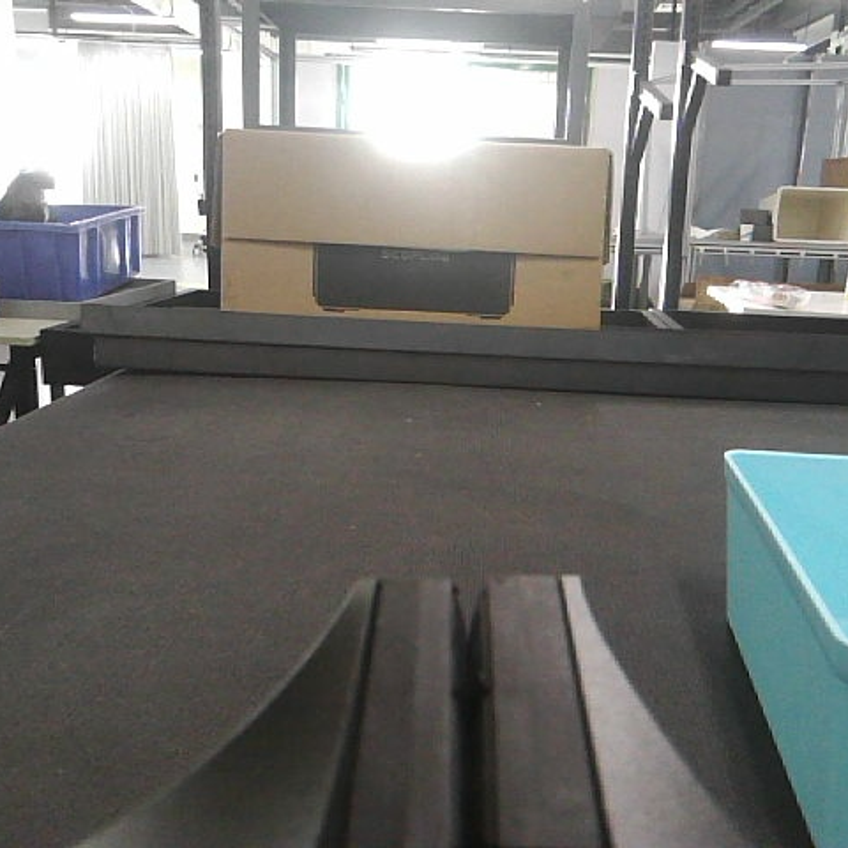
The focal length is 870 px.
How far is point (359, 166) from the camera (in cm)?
102.0
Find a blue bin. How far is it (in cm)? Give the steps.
Pixel: (76, 257)
Opposite edges: (31, 297), (32, 223)
Size in the image = sqrt((32 - 31)^2 + (297 - 223)^2) = 74 px
True size ≈ 16.0 cm
Depth = focal length * true size / size in the image = 870 * 16.0 / 74 = 188.1 cm
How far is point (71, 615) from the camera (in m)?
0.46
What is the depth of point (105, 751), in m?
0.35
